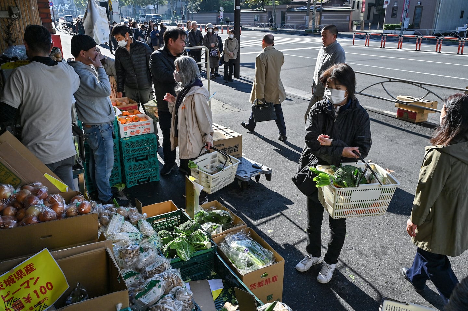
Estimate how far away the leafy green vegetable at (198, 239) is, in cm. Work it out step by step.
Opposite edges: (198, 229), (209, 248)
Physical span ≈ 20.1 cm
Span in pixels = √((209 - 198)² + (248 - 229)²) = 22 px
Focal length ≈ 340 px
Depth = focal length × physical span / span in pixels = 340 × 20.1 / 22 = 310.6 cm
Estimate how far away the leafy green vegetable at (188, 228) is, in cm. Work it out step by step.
Opposite edges: (174, 231), (195, 221)
Physical span ≈ 22.7 cm
Span in pixels = √((195 - 174)² + (231 - 221)²) = 23 px
Depth = focal length × physical span / span in pixels = 340 × 22.7 / 23 = 335.6 cm
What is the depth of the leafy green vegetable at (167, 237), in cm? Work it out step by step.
Opposite edges: (160, 241), (172, 233)
Physical span ≈ 14.3 cm
Span in pixels = √((172 - 160)² + (241 - 233)²) = 14 px
Depth = focal length × physical span / span in pixels = 340 × 14.3 / 14 = 347.3 cm
